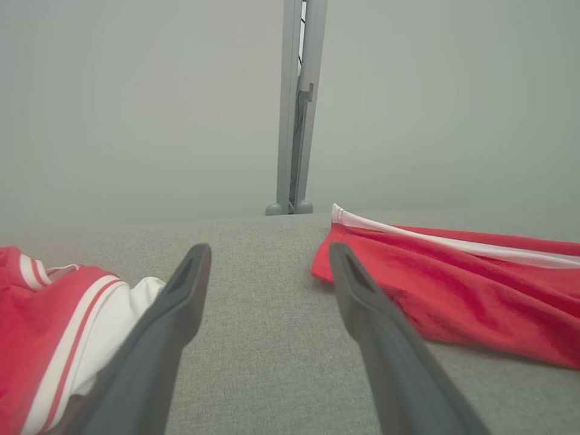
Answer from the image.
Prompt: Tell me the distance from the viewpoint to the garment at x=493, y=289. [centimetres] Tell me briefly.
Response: Looks like 23.8 cm.

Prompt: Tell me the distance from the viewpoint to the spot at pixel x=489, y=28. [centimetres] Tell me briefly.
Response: Looks like 59.3 cm.

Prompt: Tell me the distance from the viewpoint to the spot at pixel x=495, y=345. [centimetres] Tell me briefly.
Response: Looks like 21.6 cm.

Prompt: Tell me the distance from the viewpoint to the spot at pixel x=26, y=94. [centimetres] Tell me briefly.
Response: Looks like 51.3 cm.

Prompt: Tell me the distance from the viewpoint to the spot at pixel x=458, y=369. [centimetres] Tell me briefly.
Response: Looks like 21.7 cm.

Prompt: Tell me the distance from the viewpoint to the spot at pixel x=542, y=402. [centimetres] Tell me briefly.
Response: Looks like 20.0 cm.

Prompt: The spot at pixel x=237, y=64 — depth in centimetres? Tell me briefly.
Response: The spot at pixel x=237, y=64 sits about 55.3 cm away.

